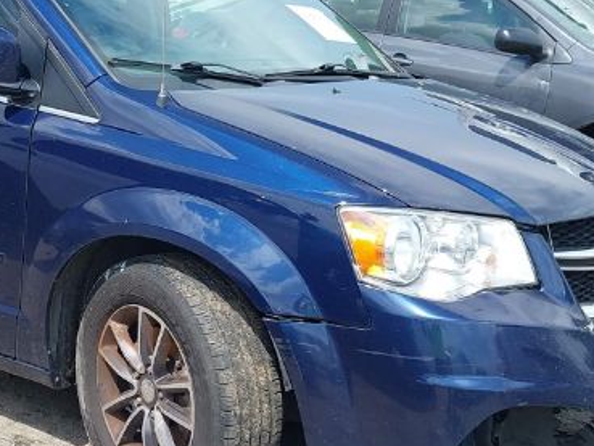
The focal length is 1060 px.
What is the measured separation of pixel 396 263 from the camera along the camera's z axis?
2704mm

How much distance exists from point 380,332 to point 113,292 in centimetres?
83

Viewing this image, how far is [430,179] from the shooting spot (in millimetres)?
2863

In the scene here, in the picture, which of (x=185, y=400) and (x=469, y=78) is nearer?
(x=185, y=400)

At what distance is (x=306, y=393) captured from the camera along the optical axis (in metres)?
2.79

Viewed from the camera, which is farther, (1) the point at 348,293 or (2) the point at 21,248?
(2) the point at 21,248

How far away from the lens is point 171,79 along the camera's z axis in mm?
3257

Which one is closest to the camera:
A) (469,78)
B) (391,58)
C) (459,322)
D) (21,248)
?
(459,322)

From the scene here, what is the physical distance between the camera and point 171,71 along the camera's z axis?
3301mm

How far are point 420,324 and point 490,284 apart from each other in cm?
23

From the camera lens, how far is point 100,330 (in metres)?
3.13

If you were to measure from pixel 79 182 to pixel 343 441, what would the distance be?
1066 mm

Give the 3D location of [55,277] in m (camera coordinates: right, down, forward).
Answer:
(-0.73, 0.17, 3.18)

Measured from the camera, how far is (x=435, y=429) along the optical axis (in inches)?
106

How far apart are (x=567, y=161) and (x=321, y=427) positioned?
3.78ft

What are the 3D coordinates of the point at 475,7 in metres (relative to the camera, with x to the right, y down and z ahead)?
(1.12, -1.37, 6.96)

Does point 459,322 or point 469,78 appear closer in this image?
point 459,322

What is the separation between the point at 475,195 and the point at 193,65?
1046 millimetres

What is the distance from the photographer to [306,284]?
2.75 meters

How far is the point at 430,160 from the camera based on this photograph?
118 inches

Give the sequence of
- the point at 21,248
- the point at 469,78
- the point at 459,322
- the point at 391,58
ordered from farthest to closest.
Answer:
the point at 469,78 > the point at 391,58 > the point at 21,248 > the point at 459,322

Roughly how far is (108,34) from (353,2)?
171 inches

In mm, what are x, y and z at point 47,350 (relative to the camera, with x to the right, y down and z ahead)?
(-785, 402, 3288)
